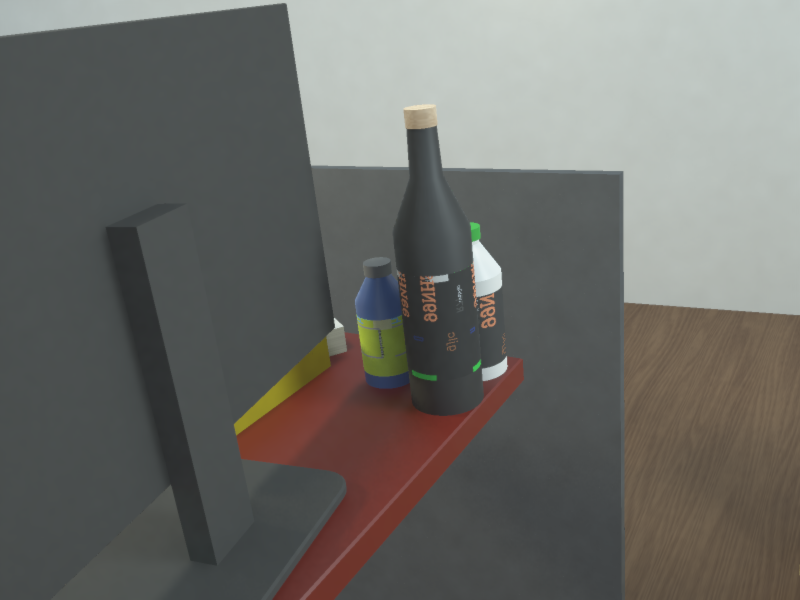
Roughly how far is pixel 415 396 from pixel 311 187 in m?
0.236

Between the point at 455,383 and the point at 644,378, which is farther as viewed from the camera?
the point at 644,378

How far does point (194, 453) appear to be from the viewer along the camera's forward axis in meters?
0.570

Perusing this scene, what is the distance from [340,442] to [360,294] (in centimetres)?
16.3

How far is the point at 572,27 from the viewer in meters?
2.963

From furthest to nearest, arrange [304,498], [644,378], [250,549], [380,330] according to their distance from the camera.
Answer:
[644,378], [380,330], [304,498], [250,549]

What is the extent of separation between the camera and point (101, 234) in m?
0.512

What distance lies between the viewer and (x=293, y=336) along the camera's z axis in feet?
2.465

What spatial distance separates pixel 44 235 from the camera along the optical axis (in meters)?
0.469

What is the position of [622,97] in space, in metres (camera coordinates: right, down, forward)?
(0.841, -0.765, 2.978)

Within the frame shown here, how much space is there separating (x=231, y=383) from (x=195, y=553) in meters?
0.136

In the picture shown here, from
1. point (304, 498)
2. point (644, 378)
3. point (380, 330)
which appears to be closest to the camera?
point (304, 498)

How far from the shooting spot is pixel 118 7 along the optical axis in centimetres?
386.7

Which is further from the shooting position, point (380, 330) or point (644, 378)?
point (644, 378)

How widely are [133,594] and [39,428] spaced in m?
0.181

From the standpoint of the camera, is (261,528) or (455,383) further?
(455,383)

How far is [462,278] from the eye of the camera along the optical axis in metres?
0.749

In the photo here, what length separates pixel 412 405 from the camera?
821 mm

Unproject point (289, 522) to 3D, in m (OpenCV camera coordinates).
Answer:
(-0.090, 0.181, 0.643)

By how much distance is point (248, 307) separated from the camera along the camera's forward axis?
0.677 meters

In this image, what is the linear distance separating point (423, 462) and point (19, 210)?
16.22 inches

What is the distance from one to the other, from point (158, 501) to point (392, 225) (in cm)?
75.2

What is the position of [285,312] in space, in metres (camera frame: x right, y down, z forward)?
(-0.107, 0.012, 0.736)
